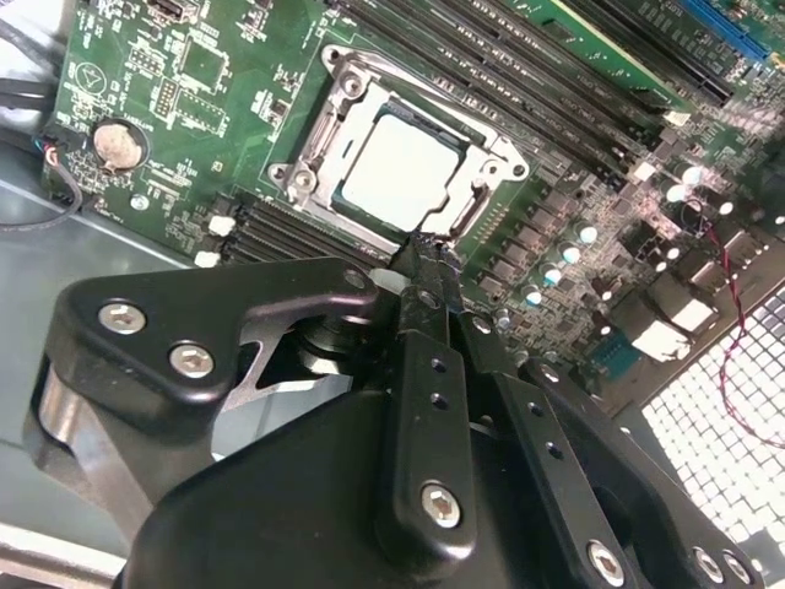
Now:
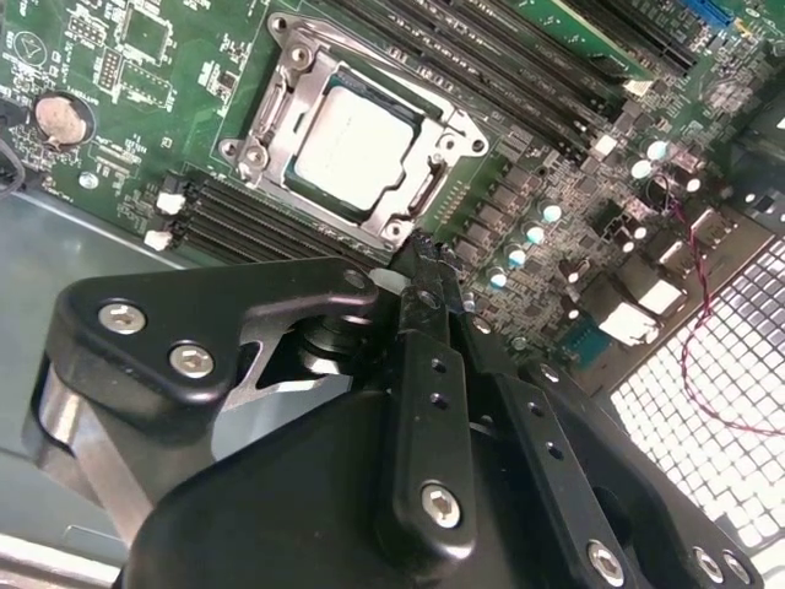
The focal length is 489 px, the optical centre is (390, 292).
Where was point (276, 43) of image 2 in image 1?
[328, 73]
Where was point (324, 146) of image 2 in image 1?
[371, 171]
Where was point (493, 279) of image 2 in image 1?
[529, 296]
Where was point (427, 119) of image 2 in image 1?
[472, 146]
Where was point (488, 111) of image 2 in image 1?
[529, 137]
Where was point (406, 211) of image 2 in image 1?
[447, 232]
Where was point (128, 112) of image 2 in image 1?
[181, 137]
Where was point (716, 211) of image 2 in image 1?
[747, 232]
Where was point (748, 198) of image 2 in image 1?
[778, 220]
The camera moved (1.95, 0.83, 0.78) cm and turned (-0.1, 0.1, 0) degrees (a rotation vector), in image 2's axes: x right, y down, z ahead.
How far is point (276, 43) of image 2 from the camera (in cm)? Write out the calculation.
In image 1: (328, 73)
Lens distortion: small
With the camera's turn undone = (328, 73) rotated by (0.1, -0.1, 0) degrees = (327, 72)
Shift in x = 327 − 276 = 51 px
Pixels from centre = 327 − 390 = -63 px
Depth = (focal length × move right − pixels from centre × move ahead) / shift = (489 × 1.95 − (-63) × 0.78) / 51 = (953.55 − (-49.14)) / 51 = 1002.69 / 51 = 19.7 cm
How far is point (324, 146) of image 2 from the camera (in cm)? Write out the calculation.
In image 1: (371, 171)
Lens distortion: small
With the camera's turn undone = (371, 171) rotated by (0.1, -0.1, 0) degrees = (370, 170)
Shift in x = 370 − 324 = 46 px
Pixels from centre = 370 − 390 = -20 px
Depth = (focal length × move right − pixels from centre × move ahead) / shift = (489 × 1.95 − (-20) × 0.78) / 46 = (953.55 − (-15.6)) / 46 = 969.15 / 46 = 21.1 cm
